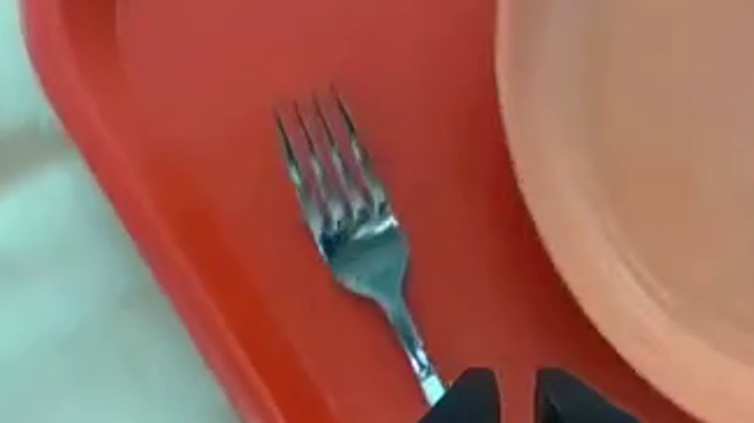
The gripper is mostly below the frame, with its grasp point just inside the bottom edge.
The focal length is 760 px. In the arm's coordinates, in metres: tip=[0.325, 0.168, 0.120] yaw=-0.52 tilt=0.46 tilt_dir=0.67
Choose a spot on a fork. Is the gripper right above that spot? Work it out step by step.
Fork: pixel (338, 198)
Spot straight below the gripper: (412, 366)
Offset right in the image ~ -0.024 m
Offset up in the image ~ 0.052 m
Image right, in the arm's axes = (cos(yaw), sin(yaw)) = (cos(-0.52), sin(-0.52)) = (0.868, -0.497)
Image up, in the arm's axes = (-sin(yaw), cos(yaw)) = (0.497, 0.868)
Move = offset right * image right + offset up * image up = -0.024 * (0.868, -0.497) + 0.052 * (0.497, 0.868) = (0.005, 0.057) m
Target = tip + move = (0.325, 0.168) + (0.005, 0.057) = (0.330, 0.225) m
Length of the move = sqrt(0.005**2 + 0.057**2) = 0.057 m
Lined up (within 0.02 m)? 0.057 >= 0.02, so no
